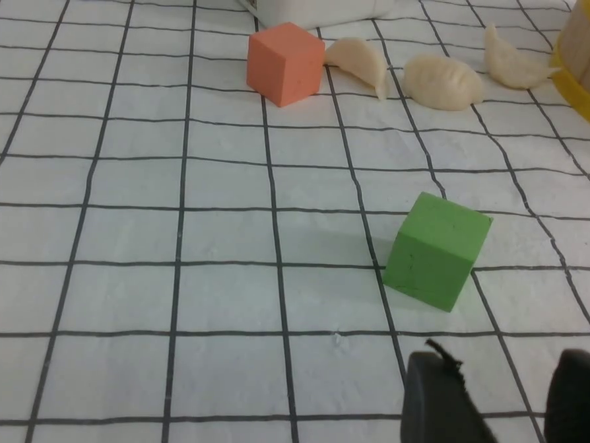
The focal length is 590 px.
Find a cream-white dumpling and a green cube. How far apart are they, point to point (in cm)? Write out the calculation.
Cream-white dumpling: at (443, 84), depth ≈ 40.1 cm
Green cube: at (443, 232), depth ≈ 26.3 cm
Offset in the image plane ≈ 10.9 cm
Depth offset = 40.1 - 26.3 = 13.8 cm
Total distance = √(offset in the image plane² + depth offset²) = √(10.9² + 13.8²) = 17.6 cm
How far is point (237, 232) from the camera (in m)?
0.30
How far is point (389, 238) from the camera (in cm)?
31.2
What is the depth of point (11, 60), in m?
0.40
